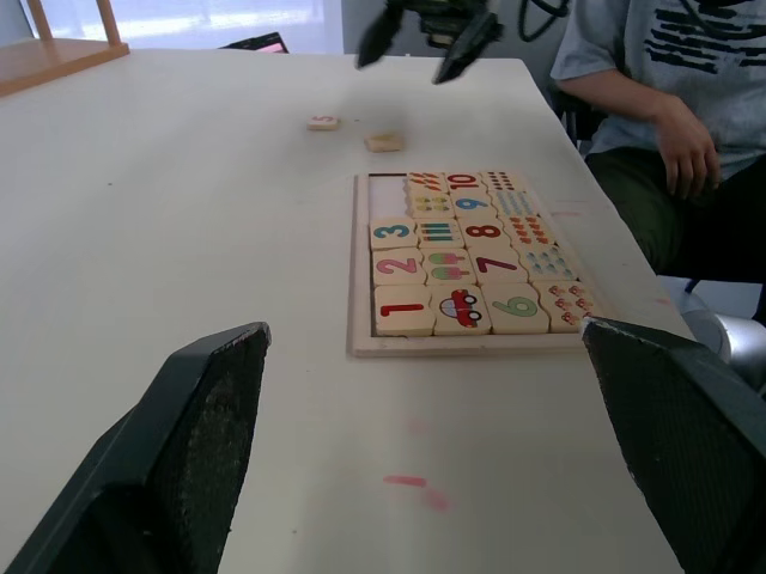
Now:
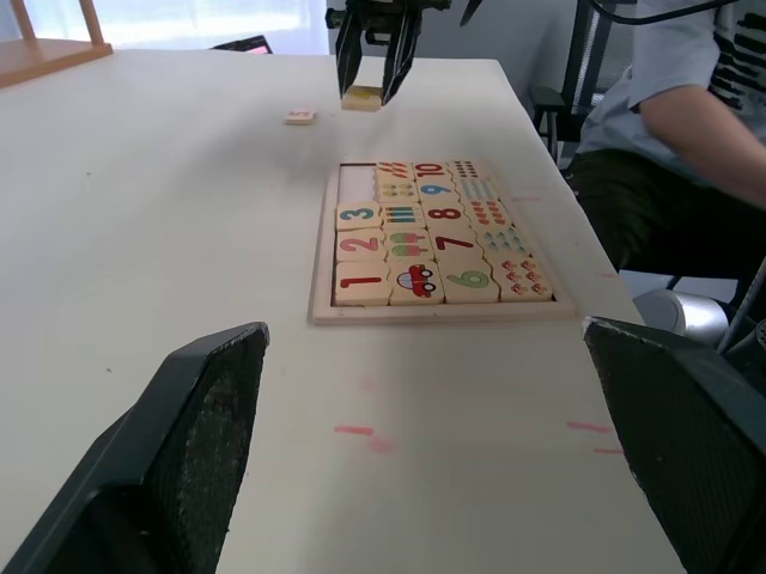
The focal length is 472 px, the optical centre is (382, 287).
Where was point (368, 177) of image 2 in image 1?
[399, 189]
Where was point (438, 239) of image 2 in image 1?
[479, 260]
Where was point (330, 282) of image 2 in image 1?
[369, 309]
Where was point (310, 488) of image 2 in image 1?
[364, 552]
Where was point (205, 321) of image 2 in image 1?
hidden
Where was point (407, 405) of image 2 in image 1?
[461, 453]
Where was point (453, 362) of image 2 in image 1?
[505, 403]
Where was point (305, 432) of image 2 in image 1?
[354, 484]
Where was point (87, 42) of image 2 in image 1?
[105, 42]
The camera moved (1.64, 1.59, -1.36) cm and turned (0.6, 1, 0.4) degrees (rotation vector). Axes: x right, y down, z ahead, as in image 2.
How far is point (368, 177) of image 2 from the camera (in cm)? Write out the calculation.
Match in image 1: (399, 189)
Lens distortion: small
Corrected for the turn = (399, 189) rotated by (-0.6, -1, -0.4) degrees = (390, 194)
Disparity in x = 390 - 368 = 22 px
Pixels from centre = 390 - 382 = 8 px
Depth = (focal length × move right - pixels from centre × move ahead) / disparity = (472 × 1.64 - 8 × (-1.36)) / 22 = (774.08 - (-10.88)) / 22 = 784.96 / 22 = 35.7 cm
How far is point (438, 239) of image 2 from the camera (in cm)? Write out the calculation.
Match in image 1: (479, 260)
Lens distortion: small
Corrected for the turn = (479, 260) rotated by (-0.6, -1, -0.4) degrees = (470, 264)
Disparity in x = 470 - 438 = 32 px
Pixels from centre = 470 - 382 = 88 px
Depth = (focal length × move right - pixels from centre × move ahead) / disparity = (472 × 1.64 - 88 × (-1.36)) / 32 = (774.08 - (-119.68)) / 32 = 893.76 / 32 = 27.9 cm
